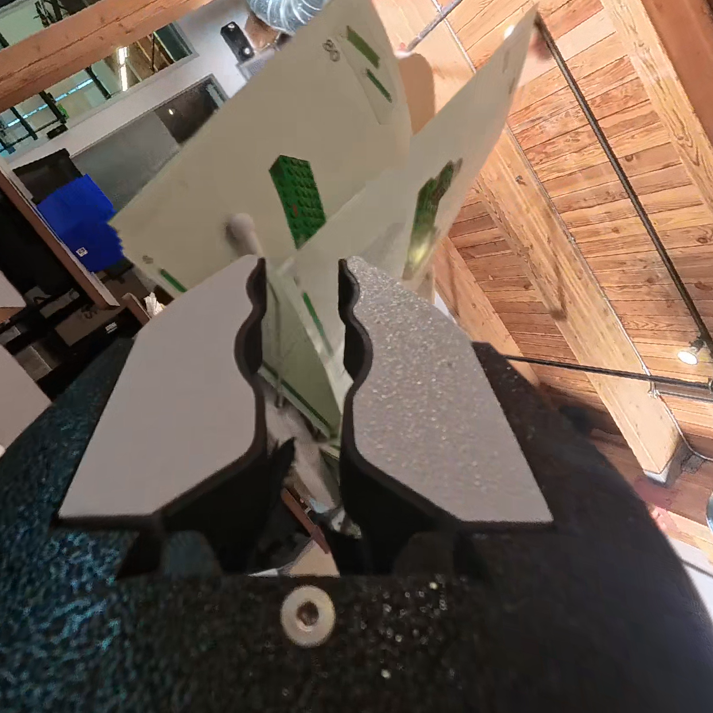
How distant is the surface at x=301, y=252 from the surface at x=502, y=27?
=> 3.27 m
How far away from the viewer does the surface at x=250, y=70 sit?
=> 3.51 m
Distance of the surface at x=548, y=304 from the lens?
=> 3.54 m
Which is farther out, the surface at x=429, y=113 or the surface at x=502, y=27?
=> the surface at x=502, y=27
what's the real distance the surface at x=250, y=70 to the surface at x=434, y=501
=> 4.31 m
Give the depth of the surface at x=434, y=501 relative to the camera.
=> 0.07 m
I'd like the distance from the camera to the surface at x=301, y=252.
=> 0.16 m
